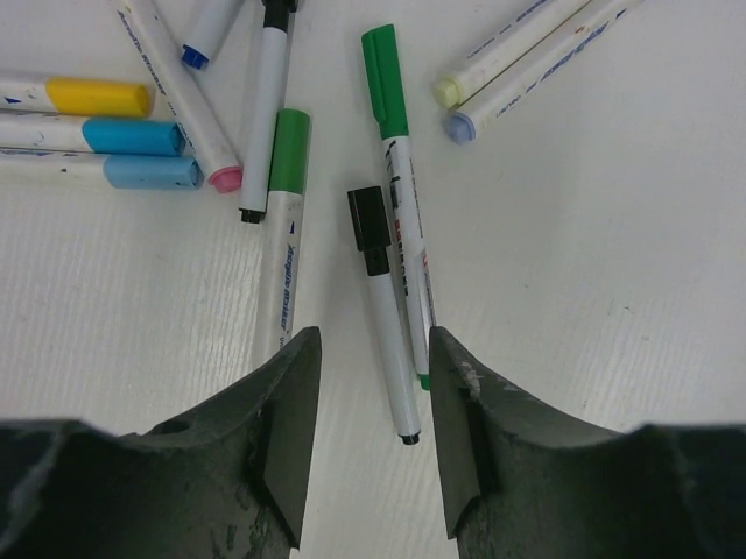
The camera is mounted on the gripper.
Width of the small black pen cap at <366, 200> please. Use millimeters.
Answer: 13 mm
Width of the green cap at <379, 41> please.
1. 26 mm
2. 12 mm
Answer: 2
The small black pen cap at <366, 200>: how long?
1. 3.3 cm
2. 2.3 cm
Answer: 1
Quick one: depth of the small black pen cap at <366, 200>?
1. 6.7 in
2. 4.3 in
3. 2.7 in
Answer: 1
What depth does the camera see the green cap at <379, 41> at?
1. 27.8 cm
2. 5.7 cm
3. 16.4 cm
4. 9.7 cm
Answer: 3
